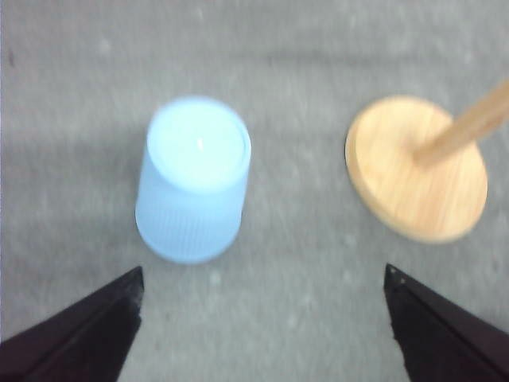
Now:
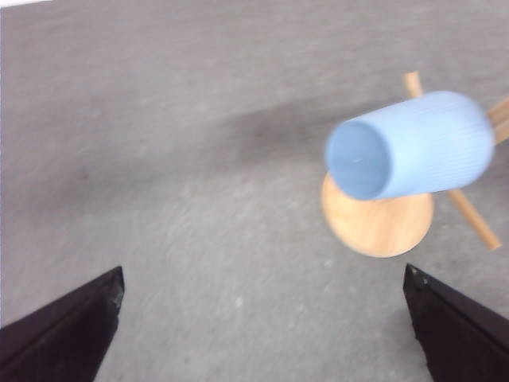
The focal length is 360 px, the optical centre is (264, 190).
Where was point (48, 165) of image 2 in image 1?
out of view
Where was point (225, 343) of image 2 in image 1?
[186, 340]
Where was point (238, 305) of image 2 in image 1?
[213, 282]
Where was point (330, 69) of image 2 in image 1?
[362, 9]
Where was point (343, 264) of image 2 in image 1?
[370, 244]
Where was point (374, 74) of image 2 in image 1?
[413, 25]
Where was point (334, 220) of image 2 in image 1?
[363, 181]
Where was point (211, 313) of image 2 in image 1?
[170, 289]
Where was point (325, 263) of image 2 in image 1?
[347, 238]
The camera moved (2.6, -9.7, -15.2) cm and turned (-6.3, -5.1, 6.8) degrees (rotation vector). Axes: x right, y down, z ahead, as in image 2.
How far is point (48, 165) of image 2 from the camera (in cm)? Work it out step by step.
Same point in image 1: out of view, so can't triangulate
Depth by eye ≈ 46.9 cm
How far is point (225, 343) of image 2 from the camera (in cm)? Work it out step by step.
Same point in image 1: (186, 340)
Lens distortion: small
With the camera's turn undone = (186, 340) rotated by (6.3, 5.1, -6.8) degrees = (236, 300)
Shift in y = 300 - 343 = -43 px
Pixels from centre = 300 - 190 = 110 px
Depth = (focal length * move down - pixels from centre * move ahead) / shift = (360 * (-9.7) - 110 * (-15.2)) / (-43) = (-3492 - (-1672)) / (-43) = -1820 / (-43) = 42.3 cm
